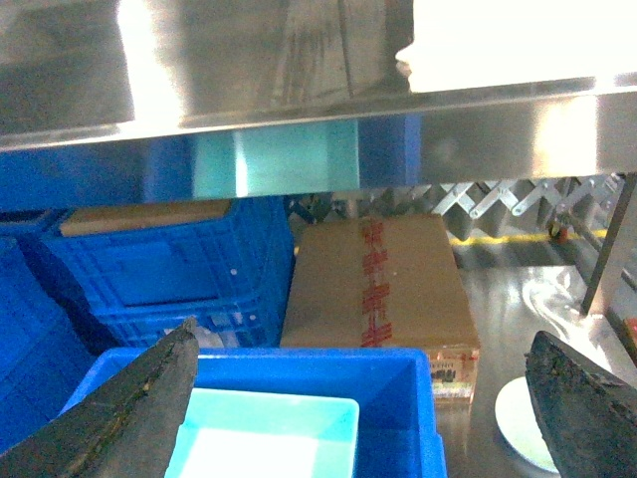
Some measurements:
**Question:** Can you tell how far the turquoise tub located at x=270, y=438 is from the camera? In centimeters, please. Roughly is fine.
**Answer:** Approximately 62 centimeters.

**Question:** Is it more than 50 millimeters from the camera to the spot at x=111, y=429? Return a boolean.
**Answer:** True

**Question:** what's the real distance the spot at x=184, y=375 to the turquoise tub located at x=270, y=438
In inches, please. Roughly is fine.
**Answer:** Approximately 23 inches.

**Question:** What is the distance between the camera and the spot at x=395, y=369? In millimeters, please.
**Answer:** Approximately 525 millimeters.

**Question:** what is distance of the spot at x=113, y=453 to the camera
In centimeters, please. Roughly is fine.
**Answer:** Approximately 7 centimeters.

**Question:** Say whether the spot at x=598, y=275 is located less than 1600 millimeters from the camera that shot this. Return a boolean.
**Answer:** True

